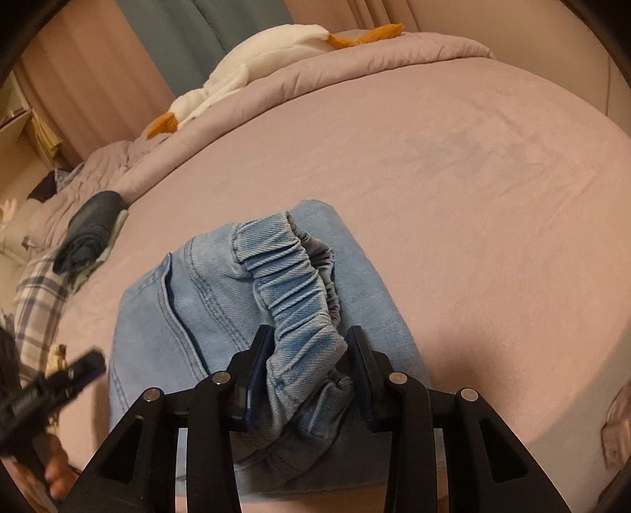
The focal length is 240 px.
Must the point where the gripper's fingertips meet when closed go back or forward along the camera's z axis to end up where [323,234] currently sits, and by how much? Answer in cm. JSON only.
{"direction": "forward", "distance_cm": 4.0}

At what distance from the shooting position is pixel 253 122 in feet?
1.58

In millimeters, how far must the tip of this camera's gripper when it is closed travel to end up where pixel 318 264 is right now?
40

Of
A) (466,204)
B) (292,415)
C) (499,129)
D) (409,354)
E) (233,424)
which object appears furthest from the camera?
(499,129)

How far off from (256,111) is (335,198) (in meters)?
0.46

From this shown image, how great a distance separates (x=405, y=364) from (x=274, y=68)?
0.82 meters

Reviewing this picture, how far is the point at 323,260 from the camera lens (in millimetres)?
137

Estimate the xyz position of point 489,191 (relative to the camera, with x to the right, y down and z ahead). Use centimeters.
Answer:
(14.4, -6.6, 15.6)

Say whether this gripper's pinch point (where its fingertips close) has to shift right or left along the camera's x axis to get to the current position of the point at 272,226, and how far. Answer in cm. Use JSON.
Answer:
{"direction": "left", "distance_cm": 2.0}

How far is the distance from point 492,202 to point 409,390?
6.49 inches

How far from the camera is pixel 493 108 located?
0.707 feet

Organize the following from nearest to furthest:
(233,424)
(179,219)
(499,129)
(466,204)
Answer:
(233,424)
(466,204)
(499,129)
(179,219)

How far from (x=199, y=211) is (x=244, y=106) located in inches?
14.06

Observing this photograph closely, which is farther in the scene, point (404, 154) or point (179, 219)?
point (179, 219)

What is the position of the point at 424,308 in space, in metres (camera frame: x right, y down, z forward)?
(0.064, 0.022, 0.131)

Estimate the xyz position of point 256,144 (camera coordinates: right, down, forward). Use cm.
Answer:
(-10.4, -22.2, 37.8)

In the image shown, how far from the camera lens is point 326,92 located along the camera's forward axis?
441 millimetres

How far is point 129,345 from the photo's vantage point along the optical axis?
14.3 centimetres

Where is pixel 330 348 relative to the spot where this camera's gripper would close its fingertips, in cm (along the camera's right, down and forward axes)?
(0.5, -0.6, -3.7)

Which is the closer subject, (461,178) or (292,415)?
(292,415)

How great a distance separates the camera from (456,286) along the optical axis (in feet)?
0.43

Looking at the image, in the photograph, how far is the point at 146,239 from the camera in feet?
1.15

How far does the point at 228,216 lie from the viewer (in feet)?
0.88

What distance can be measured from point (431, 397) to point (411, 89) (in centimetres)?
46.2

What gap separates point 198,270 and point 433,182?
19.1 cm

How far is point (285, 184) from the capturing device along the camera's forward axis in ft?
0.86
